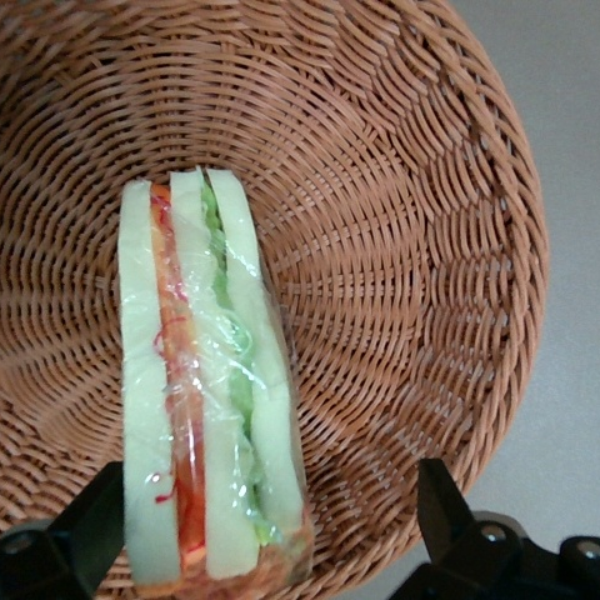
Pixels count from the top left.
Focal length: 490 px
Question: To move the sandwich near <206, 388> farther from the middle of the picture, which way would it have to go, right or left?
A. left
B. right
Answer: A

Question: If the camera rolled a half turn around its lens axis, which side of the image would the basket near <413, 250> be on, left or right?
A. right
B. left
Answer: B

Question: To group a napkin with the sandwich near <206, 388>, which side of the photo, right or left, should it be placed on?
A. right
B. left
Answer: B

